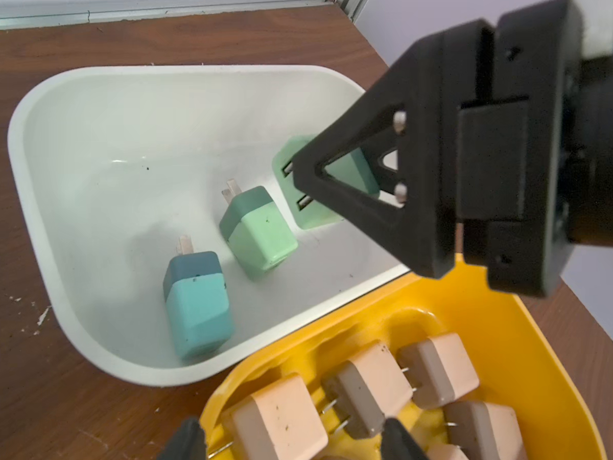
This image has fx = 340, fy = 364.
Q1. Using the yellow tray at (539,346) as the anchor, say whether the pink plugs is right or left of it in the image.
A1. left

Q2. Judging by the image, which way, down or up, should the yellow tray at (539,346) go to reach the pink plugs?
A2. down

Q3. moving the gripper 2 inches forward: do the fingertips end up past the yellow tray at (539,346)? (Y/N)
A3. N.

